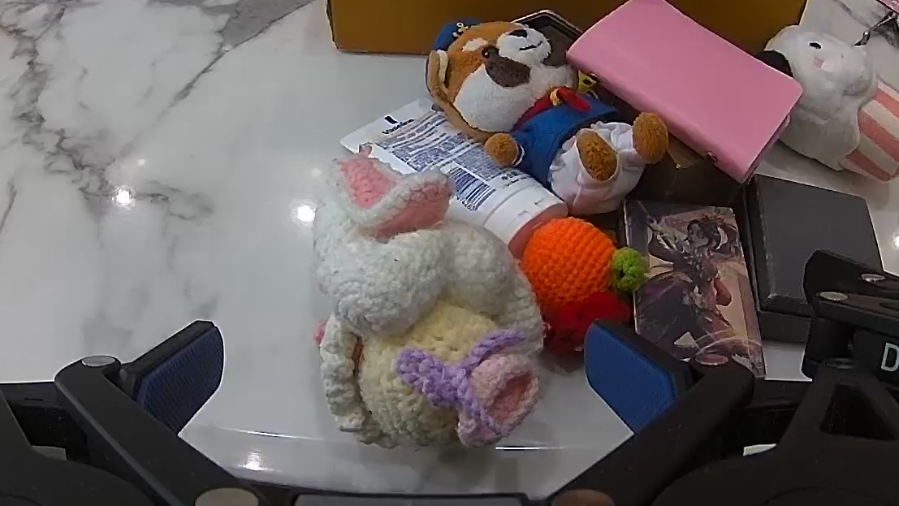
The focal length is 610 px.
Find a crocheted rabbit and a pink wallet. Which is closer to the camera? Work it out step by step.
Crocheted rabbit: pixel (433, 331), depth ≈ 17.3 cm
Pink wallet: pixel (717, 97), depth ≈ 24.4 cm
Compare the depths: 17.3 < 24.4
Closer to the camera: crocheted rabbit
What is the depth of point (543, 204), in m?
0.25
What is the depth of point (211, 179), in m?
0.30
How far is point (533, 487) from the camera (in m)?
0.20
